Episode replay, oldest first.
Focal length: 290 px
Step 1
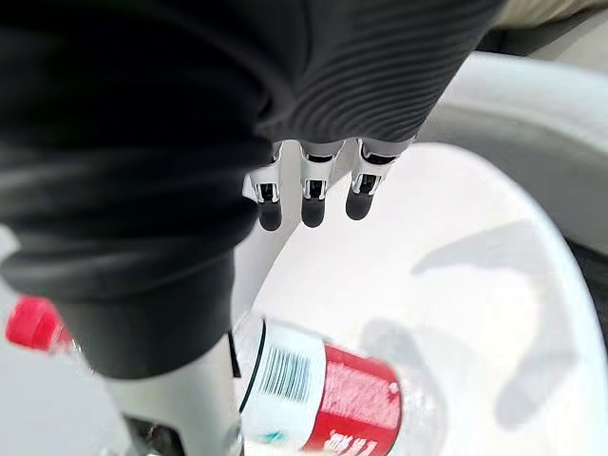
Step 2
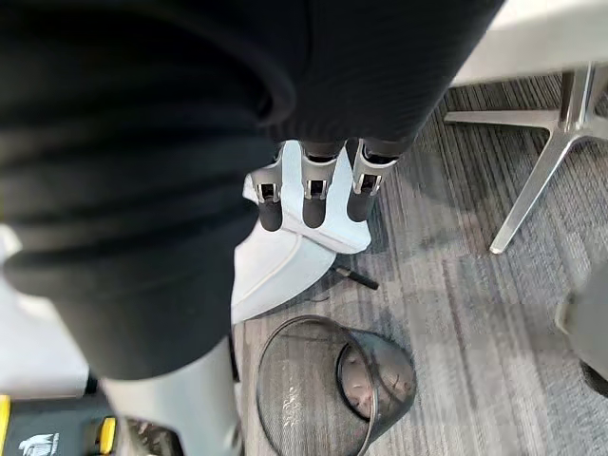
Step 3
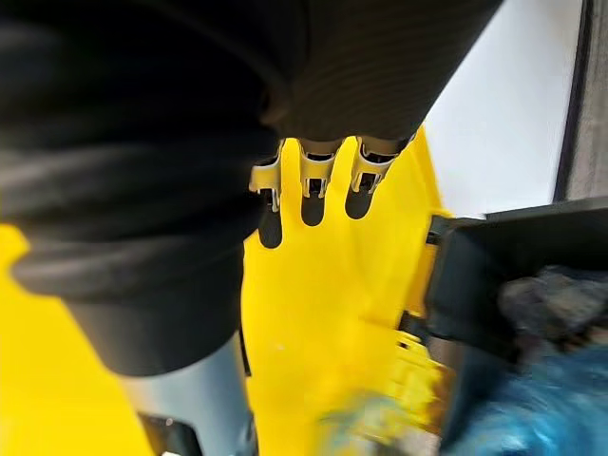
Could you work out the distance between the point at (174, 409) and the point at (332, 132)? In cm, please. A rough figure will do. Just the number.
8
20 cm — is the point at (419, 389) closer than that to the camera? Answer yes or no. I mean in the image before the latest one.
no
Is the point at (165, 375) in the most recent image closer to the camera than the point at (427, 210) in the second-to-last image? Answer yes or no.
yes
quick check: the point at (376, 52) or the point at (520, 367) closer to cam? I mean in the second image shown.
point at (376, 52)
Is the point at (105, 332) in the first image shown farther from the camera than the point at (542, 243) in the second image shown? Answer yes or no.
no
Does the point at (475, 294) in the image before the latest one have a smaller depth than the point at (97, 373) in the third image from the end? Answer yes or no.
no
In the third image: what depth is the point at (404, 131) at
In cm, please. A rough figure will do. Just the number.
8
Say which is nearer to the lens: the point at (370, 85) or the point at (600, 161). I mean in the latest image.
point at (370, 85)
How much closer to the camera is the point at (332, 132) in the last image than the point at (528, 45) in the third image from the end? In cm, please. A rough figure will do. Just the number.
34
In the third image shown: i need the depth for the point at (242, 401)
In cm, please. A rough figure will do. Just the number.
7
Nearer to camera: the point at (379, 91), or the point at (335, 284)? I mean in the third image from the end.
point at (379, 91)
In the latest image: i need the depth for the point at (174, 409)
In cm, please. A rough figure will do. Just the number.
6
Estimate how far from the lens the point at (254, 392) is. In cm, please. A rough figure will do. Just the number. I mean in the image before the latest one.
83
